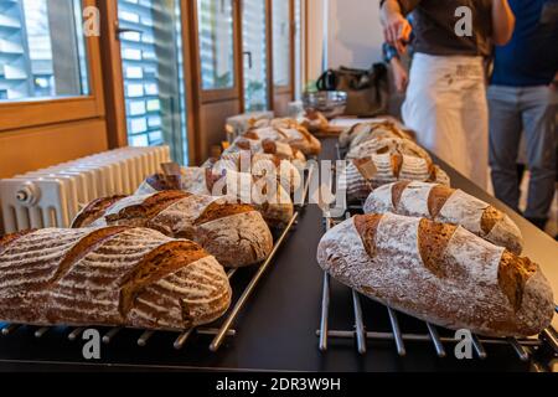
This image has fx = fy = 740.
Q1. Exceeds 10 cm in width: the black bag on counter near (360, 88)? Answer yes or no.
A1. yes

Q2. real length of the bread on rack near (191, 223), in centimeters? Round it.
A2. roughly 30 cm

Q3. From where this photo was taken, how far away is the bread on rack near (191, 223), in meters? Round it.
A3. roughly 1.19 m

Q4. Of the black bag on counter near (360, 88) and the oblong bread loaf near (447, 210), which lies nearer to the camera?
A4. the oblong bread loaf

